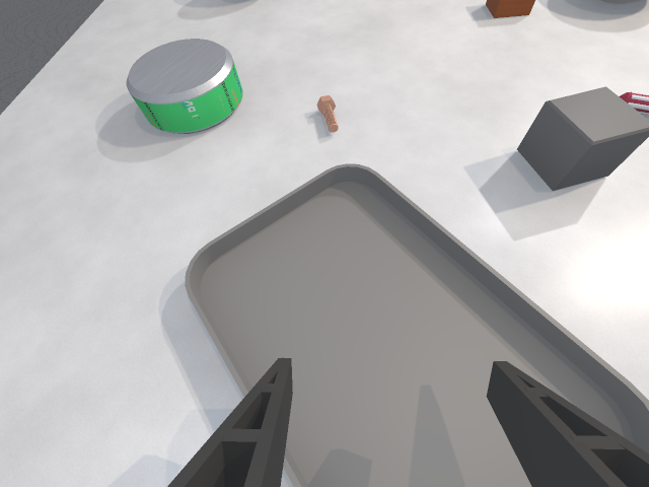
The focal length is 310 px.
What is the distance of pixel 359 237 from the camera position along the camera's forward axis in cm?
18.9

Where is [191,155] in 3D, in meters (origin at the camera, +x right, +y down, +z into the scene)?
(-0.104, -0.068, 0.241)

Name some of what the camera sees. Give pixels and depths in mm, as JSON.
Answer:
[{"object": "block", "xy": [582, 137], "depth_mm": 170}, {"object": "can", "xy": [186, 85], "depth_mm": 229}, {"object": "tray", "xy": [388, 338], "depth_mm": 158}, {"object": "bolt", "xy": [328, 110], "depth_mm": 243}]

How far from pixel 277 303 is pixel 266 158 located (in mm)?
117

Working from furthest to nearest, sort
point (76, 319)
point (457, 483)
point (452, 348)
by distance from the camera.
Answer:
point (76, 319) → point (452, 348) → point (457, 483)

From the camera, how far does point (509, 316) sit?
159 mm

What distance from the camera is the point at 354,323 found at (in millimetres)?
163

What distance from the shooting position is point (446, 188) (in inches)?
8.18

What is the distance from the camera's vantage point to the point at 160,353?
165 millimetres

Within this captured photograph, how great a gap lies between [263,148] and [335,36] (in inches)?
6.64

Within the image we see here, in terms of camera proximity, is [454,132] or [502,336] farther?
[454,132]

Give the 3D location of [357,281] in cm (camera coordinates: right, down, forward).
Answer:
(1.9, 2.1, 17.5)

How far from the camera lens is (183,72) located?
9.38 inches

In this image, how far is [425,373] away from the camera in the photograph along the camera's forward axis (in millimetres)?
148

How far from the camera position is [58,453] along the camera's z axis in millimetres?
145

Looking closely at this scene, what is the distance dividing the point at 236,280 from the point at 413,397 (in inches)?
4.36

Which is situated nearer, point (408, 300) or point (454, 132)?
point (408, 300)

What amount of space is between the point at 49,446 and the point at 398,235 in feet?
0.674
